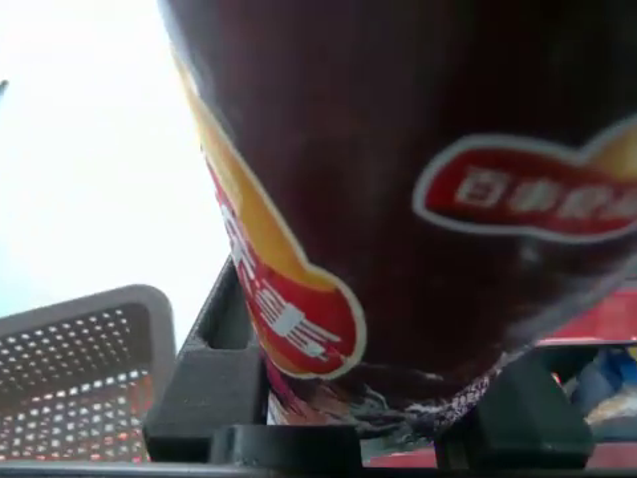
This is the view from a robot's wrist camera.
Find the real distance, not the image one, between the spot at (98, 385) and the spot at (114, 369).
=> 2.0 centimetres.
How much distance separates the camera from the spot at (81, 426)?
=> 36.1 centimetres.
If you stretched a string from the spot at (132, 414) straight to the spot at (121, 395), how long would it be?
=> 2.1 centimetres.
